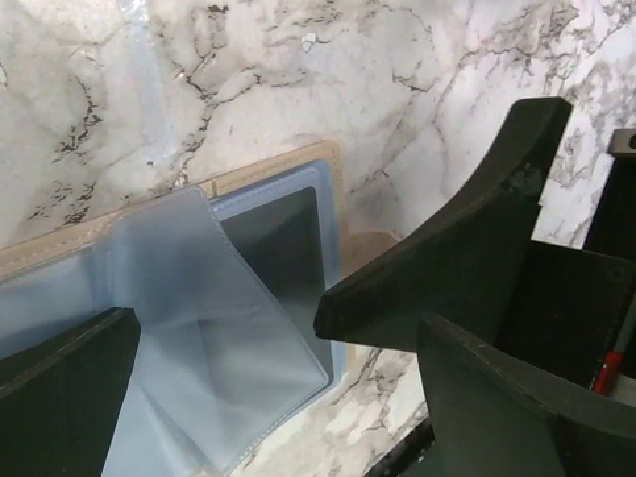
(1) Give an estimate of the distance between point (444, 439) and point (524, 182).
Options: 10.1 centimeters | 35.4 centimeters | 66.3 centimeters | 18.9 centimeters
Solution: 10.1 centimeters
(2) What's the camera depth reading for point (17, 248)?
Options: 8.3 centimeters | 5.5 centimeters | 3.7 centimeters | 12.5 centimeters
Solution: 12.5 centimeters
(3) How much further away from here is point (173, 427) than point (444, 439)?
Options: 4.5 centimeters | 2.1 centimeters
Solution: 4.5 centimeters
